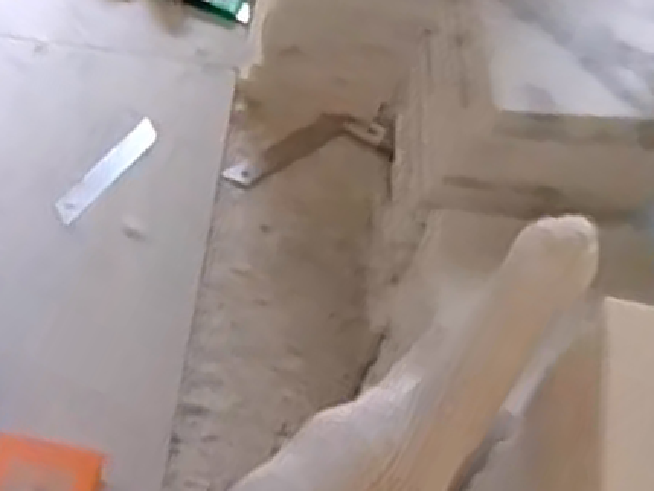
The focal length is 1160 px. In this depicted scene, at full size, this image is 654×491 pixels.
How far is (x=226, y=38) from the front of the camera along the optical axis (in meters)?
0.878

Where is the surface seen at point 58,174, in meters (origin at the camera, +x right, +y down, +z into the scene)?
(-0.183, -0.048, 0.775)

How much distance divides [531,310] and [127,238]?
0.440 metres

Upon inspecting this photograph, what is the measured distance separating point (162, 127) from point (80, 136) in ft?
0.194

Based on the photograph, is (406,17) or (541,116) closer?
(541,116)

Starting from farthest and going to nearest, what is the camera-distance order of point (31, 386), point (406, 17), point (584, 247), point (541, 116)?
point (406, 17), point (31, 386), point (541, 116), point (584, 247)

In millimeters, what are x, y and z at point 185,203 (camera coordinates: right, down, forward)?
(-96, -28, 777)

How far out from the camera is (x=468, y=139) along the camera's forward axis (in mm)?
541

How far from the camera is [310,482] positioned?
1.166ft

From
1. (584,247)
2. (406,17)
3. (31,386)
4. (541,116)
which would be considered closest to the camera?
(584,247)

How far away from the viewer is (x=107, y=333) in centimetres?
71.3

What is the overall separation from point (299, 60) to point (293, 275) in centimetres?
14.8

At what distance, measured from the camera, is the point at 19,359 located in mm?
688

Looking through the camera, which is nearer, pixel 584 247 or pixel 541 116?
pixel 584 247

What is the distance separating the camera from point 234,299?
738 mm

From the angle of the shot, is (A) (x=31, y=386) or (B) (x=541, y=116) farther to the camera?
(A) (x=31, y=386)

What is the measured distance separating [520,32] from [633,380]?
0.786ft

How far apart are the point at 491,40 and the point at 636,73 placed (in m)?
0.064

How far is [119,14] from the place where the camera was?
87.1cm

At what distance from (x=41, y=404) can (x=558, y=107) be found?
33.8cm

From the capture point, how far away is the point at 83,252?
743 millimetres

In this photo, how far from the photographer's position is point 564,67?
541 mm

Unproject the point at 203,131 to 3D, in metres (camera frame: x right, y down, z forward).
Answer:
(-0.088, -0.080, 0.821)
